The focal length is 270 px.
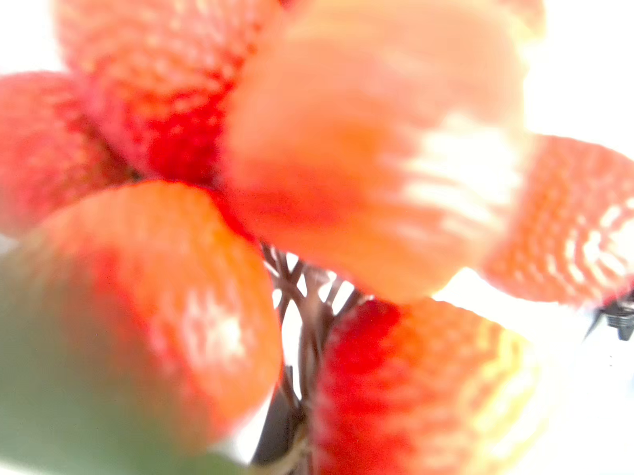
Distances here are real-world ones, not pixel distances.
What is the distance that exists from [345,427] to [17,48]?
0.406ft

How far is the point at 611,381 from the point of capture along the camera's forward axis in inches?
10.55

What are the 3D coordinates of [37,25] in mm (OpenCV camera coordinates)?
(-78, -55, 68)

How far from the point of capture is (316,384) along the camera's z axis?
0.072m

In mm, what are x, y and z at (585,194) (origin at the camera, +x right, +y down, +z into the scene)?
(61, -9, 65)

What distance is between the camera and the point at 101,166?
0.058 meters

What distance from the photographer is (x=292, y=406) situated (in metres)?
0.078

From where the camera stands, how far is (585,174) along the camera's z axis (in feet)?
0.218

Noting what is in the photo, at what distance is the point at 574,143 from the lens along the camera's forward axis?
0.229 feet

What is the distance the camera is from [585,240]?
0.065 meters

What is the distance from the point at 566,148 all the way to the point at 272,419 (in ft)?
0.319

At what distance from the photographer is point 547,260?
0.068 meters

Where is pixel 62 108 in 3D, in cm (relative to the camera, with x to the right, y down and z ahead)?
(-5.7, -2.7, 5.4)

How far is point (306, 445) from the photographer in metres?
0.070
